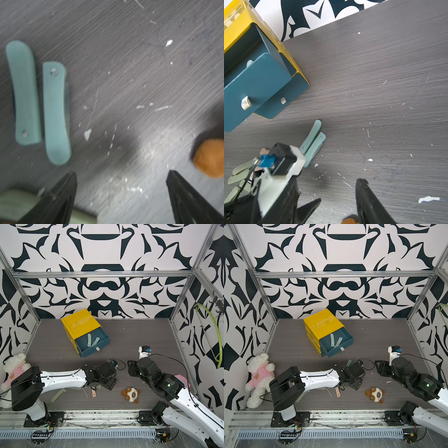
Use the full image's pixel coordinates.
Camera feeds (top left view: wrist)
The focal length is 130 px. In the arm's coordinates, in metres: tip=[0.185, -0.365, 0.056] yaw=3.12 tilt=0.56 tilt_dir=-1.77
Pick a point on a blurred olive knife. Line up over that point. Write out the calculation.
Blurred olive knife: at (15, 203)
Spot straight below the gripper: (115, 160)
Gap right in the picture: about -0.094 m
Gap up in the picture: about -0.030 m
Picture right, in the arm's axes = (cos(yaw), sin(yaw)) = (cos(3.12), sin(3.12)) = (-1.000, 0.022)
Picture up, in the arm's axes = (-sin(yaw), cos(yaw)) = (-0.022, -1.000)
Move = gap right * picture right + gap up * picture up = -0.094 * (-1.000, 0.022) + (-0.030) * (-0.022, -1.000) = (0.095, 0.028) m
Goal = tip + move = (0.185, -0.365) + (0.095, 0.028) = (0.280, -0.337) m
Distance to move = sqrt(0.095^2 + 0.028^2) = 0.099 m
Already lined up (within 0.02 m)? 0.099 >= 0.02, so no
